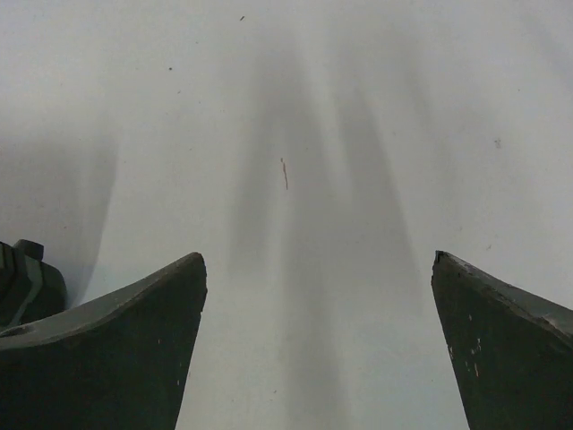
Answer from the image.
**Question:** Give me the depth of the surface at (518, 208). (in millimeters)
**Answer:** 215 millimeters.

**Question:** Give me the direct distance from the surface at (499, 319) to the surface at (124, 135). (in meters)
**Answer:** 0.293 meters.

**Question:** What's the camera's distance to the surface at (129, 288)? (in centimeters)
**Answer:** 10.8 centimeters.

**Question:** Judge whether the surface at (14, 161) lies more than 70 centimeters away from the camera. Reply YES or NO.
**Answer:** NO.

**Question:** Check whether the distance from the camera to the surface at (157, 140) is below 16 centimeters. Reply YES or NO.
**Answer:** NO.

